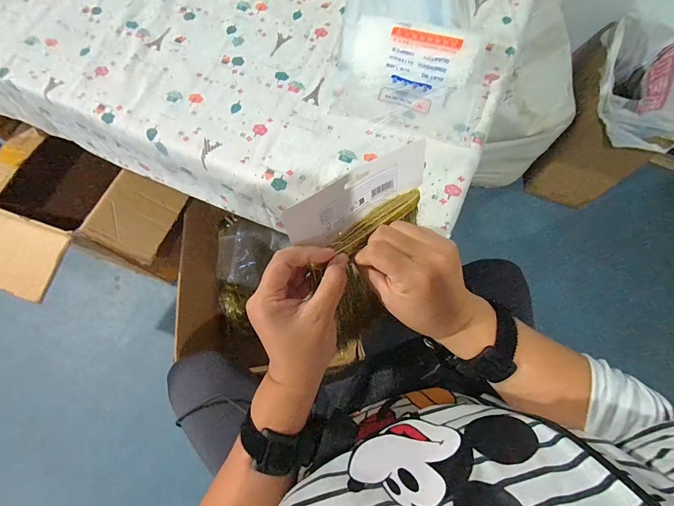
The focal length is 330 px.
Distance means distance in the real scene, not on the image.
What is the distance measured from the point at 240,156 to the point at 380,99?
0.21 metres

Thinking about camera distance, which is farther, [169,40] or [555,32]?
[555,32]

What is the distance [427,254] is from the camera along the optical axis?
270mm

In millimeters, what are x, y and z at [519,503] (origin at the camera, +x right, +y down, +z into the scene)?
(118, 162, 212)

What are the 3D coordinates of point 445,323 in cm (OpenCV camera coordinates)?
(9.7, 6.3, 29.3)

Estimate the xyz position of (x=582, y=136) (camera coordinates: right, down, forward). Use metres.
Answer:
(0.774, -0.369, 1.032)

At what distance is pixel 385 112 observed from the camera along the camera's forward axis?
47.2 cm

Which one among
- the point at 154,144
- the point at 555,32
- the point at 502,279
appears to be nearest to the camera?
the point at 154,144

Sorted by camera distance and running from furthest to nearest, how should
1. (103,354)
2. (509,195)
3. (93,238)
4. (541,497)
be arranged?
(509,195), (103,354), (93,238), (541,497)

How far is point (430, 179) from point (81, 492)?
130.1cm

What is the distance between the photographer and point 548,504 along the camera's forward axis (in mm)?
207

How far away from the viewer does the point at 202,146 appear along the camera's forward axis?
0.46 meters

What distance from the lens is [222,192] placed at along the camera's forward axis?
53.8 centimetres

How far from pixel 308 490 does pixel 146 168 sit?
0.58 m

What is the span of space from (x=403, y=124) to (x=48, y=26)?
2.026 feet

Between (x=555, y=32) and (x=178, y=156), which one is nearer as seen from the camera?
(x=178, y=156)

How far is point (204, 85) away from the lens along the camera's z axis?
0.50 metres

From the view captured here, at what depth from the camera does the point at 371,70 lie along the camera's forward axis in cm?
49.1

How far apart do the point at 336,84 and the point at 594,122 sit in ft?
3.00

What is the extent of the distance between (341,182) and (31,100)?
1.935ft

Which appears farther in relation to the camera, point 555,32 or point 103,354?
point 103,354

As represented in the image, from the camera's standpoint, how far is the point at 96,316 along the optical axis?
45.31 inches

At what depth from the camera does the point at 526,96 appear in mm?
1019
